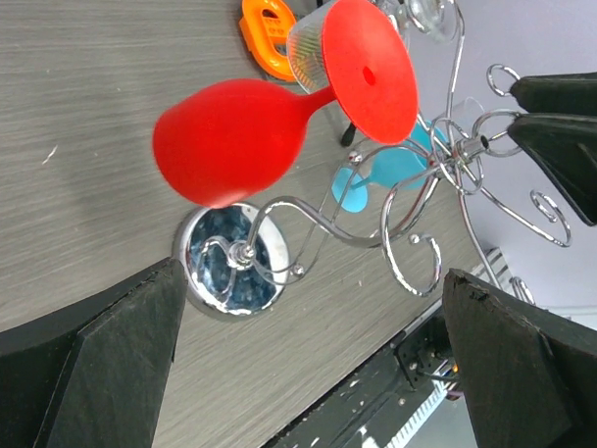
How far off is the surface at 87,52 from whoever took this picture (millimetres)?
491 millimetres.

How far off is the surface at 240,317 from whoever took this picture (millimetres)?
507 millimetres.

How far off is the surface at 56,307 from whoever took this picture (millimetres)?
405 millimetres.

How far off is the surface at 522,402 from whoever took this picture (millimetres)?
88 millimetres.

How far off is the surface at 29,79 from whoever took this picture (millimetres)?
448 millimetres.

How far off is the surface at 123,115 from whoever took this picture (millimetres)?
494 millimetres.

